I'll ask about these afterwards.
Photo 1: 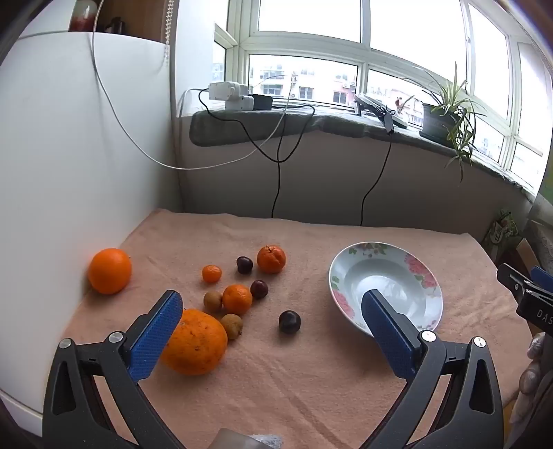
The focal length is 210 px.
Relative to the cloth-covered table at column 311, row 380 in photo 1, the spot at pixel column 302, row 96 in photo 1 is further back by 89.0 cm.
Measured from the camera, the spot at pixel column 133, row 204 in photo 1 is 35.0 cm away.
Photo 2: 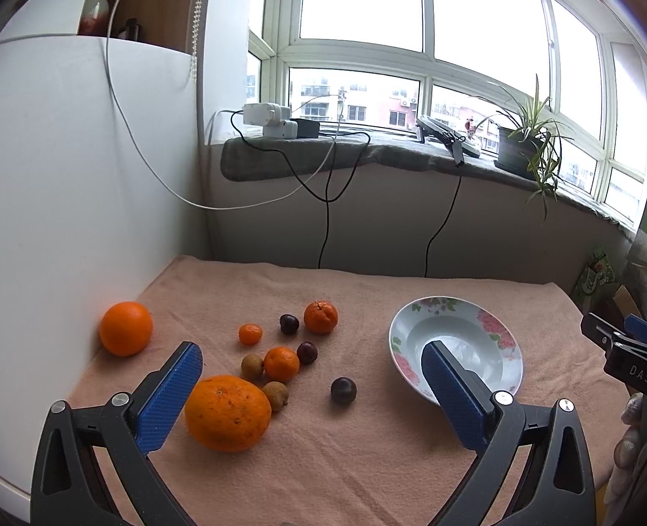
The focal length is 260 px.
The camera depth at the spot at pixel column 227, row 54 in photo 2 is 45.5 cm.
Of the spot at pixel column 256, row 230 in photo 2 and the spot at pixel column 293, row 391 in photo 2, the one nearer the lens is the spot at pixel column 293, row 391 in photo 2.
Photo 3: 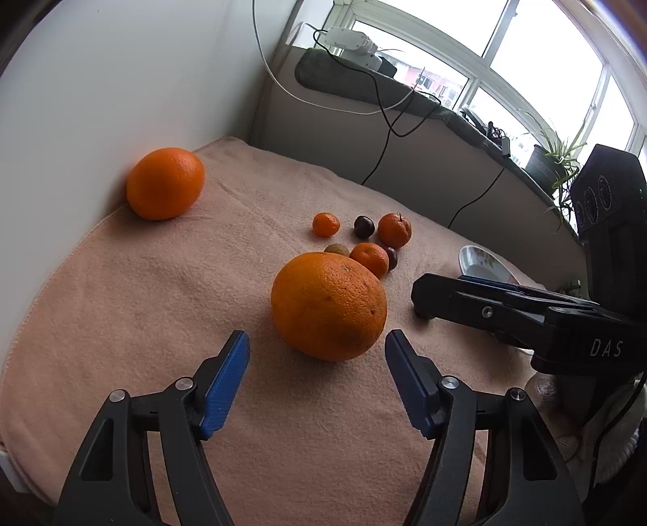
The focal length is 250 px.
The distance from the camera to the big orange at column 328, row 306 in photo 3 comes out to 12.4 cm.
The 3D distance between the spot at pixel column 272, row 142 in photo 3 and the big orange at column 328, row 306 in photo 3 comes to 47.1 cm.
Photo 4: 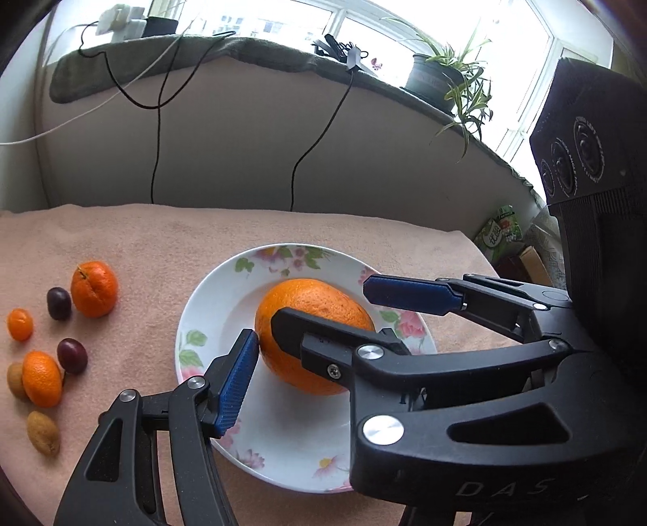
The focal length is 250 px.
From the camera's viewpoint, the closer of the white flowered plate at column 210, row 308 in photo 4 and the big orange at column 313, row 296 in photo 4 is the big orange.
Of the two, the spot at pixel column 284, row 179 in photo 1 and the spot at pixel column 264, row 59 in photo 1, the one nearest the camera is the spot at pixel column 284, row 179 in photo 1.
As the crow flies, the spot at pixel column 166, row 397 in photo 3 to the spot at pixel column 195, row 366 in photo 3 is 6.1 cm.
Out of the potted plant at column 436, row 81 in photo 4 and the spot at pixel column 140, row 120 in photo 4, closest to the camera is the spot at pixel column 140, row 120 in photo 4.
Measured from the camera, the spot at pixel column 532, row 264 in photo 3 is 57.3 cm away.
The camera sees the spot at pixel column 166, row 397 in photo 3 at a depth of 6.3 cm.
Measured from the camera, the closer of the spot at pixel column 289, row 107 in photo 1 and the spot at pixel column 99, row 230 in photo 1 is the spot at pixel column 99, row 230 in photo 1.
